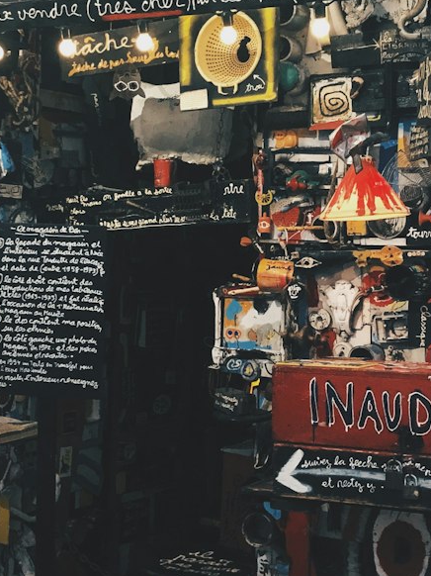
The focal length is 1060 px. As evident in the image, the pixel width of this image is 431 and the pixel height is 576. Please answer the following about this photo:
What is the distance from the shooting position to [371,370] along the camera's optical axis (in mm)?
3389

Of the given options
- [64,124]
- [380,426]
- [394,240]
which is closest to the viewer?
[380,426]

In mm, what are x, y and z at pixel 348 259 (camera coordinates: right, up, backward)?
(501, 109, -4036)

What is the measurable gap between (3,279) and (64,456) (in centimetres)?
149

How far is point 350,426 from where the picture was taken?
3.40 meters

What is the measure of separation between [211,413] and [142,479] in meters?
0.74

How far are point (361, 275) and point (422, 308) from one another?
260mm

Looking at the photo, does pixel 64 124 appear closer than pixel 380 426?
No

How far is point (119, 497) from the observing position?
5469 millimetres

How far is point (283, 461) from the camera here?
3.48 m

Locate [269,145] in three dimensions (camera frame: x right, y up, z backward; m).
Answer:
(0.21, 0.57, -4.21)

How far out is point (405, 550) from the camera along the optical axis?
3.81 m

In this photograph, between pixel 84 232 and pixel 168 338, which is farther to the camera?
pixel 168 338

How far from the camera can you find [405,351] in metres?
3.94

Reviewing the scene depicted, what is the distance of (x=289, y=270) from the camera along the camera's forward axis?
13.6ft

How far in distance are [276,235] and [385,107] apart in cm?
65

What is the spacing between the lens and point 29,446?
483 centimetres

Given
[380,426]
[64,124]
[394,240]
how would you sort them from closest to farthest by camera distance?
[380,426]
[394,240]
[64,124]

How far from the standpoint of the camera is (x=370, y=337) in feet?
13.1

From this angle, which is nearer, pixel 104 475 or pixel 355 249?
pixel 355 249

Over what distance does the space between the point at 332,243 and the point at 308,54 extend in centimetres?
75

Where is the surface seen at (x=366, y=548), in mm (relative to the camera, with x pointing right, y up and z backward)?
(535, -924, -3877)

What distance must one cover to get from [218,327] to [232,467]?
143 cm
